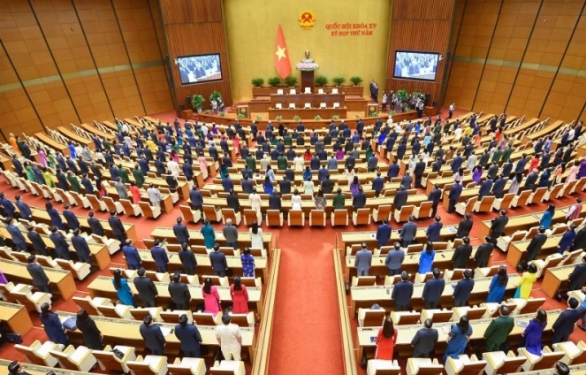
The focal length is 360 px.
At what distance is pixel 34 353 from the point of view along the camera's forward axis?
6082mm

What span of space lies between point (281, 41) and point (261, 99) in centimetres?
396

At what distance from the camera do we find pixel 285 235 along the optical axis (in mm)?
10360

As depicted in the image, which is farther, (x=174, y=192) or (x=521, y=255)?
(x=174, y=192)

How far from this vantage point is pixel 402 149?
44.9 feet

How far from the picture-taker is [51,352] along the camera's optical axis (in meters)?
6.01

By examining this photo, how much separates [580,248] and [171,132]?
49.5 ft

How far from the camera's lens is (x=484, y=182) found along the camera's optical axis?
33.9 feet

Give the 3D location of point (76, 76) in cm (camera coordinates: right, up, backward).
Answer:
(-1160, 601, -1997)

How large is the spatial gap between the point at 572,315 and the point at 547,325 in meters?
0.83

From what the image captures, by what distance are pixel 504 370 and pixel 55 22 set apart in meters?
23.1

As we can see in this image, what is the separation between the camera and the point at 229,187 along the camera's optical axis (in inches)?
441

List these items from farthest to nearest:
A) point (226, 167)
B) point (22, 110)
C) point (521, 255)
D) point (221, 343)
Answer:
point (22, 110) > point (226, 167) > point (521, 255) > point (221, 343)

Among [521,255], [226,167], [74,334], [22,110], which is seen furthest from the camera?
[22,110]

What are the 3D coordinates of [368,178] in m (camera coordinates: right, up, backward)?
(2.52, 0.33, -12.03)

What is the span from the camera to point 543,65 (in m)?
18.0

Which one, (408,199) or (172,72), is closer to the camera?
(408,199)

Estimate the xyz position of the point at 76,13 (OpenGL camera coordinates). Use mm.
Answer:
(-11331, 9163, -19398)

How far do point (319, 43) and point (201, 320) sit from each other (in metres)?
20.6

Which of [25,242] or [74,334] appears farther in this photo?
[25,242]

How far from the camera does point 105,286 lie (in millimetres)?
7695

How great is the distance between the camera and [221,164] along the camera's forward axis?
1279 cm

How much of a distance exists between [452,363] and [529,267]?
229 centimetres
